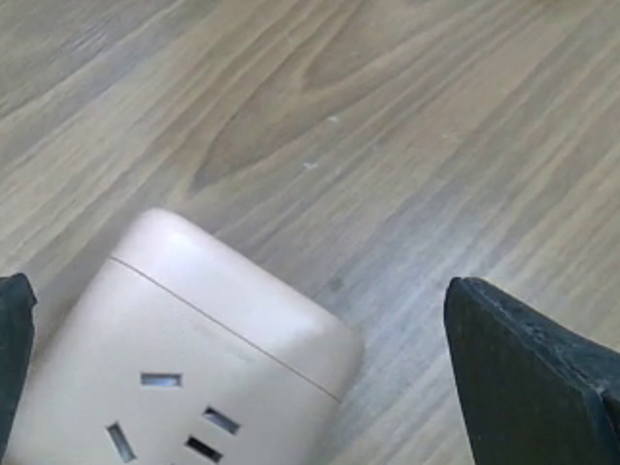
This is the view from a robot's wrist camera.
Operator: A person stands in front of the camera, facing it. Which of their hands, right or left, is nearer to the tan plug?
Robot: right
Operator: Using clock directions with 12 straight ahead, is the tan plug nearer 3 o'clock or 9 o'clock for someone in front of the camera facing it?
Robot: 3 o'clock
